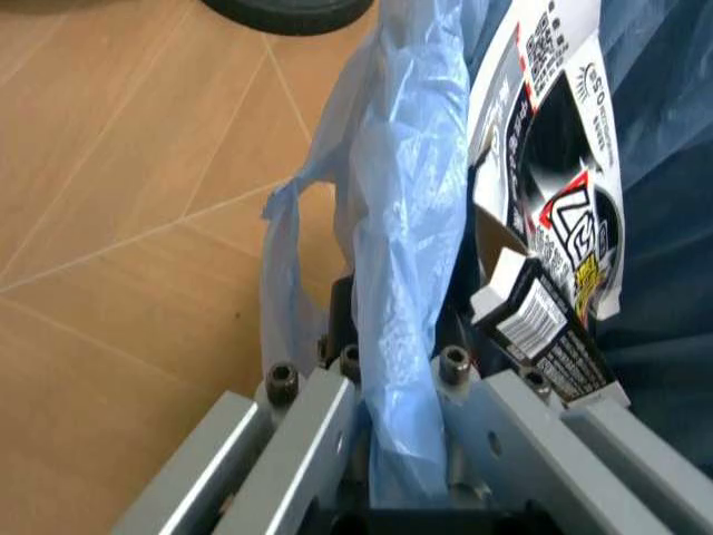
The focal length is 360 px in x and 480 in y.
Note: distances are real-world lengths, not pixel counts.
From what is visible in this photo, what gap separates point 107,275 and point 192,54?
12.09 inches

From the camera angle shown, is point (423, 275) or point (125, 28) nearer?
point (423, 275)

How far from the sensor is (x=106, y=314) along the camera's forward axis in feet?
1.329

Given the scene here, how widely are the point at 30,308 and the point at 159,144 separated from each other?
21.2 centimetres

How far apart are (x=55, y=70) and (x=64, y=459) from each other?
414 mm

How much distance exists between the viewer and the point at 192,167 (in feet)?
1.635

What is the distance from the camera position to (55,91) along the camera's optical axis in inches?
19.75

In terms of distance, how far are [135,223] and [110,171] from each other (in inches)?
2.89

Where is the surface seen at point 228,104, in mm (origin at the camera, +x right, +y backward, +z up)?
(-190, -553, 188)

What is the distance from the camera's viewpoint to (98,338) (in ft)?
1.294

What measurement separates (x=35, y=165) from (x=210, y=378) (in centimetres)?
31.4

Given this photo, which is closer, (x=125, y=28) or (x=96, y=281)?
(x=96, y=281)

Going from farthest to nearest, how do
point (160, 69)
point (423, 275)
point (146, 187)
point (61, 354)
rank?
point (160, 69), point (146, 187), point (61, 354), point (423, 275)

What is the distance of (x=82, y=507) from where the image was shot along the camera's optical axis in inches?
13.35

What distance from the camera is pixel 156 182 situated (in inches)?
18.85

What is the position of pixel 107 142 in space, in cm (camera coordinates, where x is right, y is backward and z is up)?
(-33.4, -48.8, 12.8)

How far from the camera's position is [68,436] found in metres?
0.357

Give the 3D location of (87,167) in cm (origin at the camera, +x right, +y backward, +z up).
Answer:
(-34.6, -46.8, 9.8)

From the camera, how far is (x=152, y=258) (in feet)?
1.441

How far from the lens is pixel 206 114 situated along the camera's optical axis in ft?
1.763

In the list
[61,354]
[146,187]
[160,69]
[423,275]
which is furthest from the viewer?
[160,69]

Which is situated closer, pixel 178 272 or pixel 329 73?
pixel 178 272

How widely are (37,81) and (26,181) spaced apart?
0.132 meters
